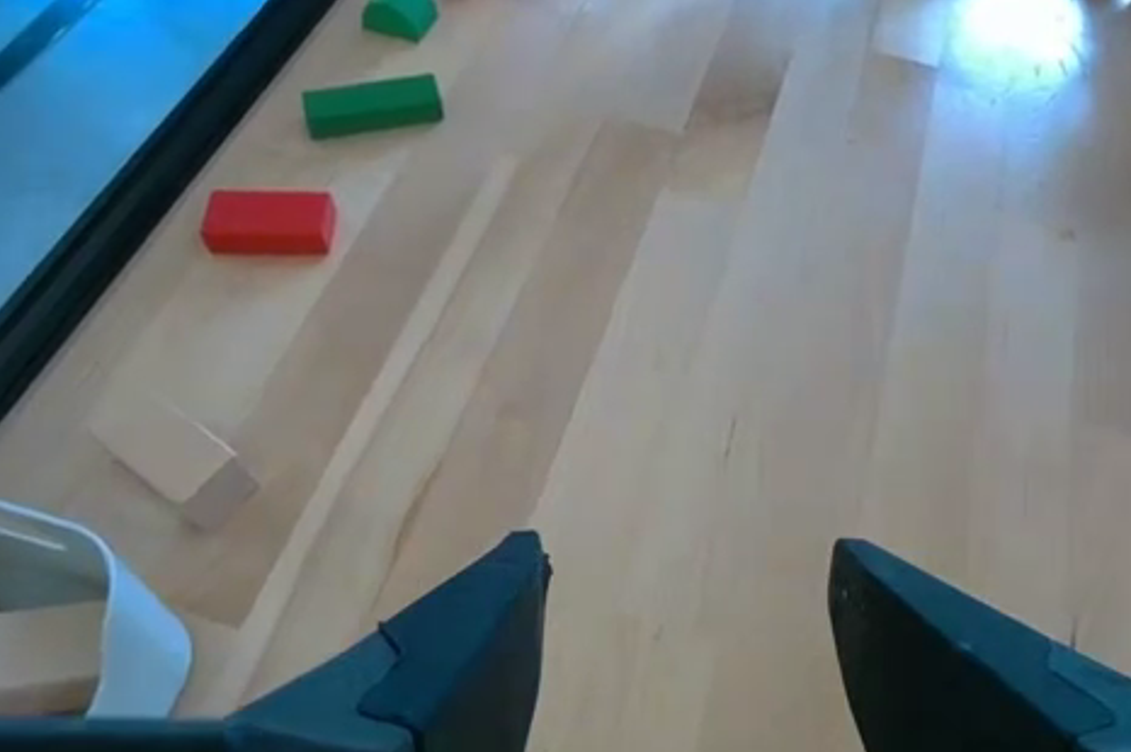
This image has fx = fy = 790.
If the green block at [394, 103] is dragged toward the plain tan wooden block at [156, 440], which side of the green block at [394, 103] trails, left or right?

Right

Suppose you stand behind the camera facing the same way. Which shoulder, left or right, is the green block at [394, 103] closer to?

Left

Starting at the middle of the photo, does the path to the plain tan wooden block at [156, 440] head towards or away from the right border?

Away from

